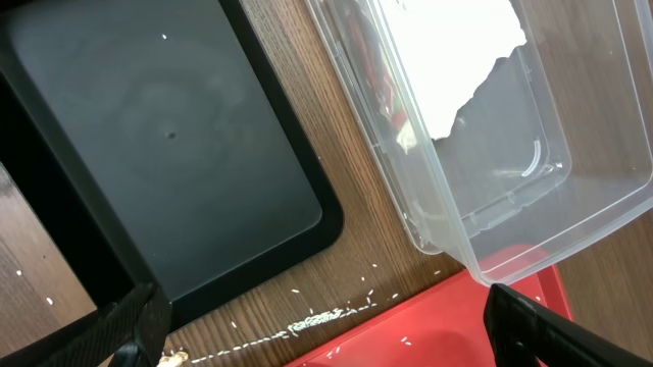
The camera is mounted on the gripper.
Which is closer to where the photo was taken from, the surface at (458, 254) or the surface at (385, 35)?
surface at (385, 35)
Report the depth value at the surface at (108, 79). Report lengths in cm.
25.6
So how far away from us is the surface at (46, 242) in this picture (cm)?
25.6
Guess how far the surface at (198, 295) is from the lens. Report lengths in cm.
27.8
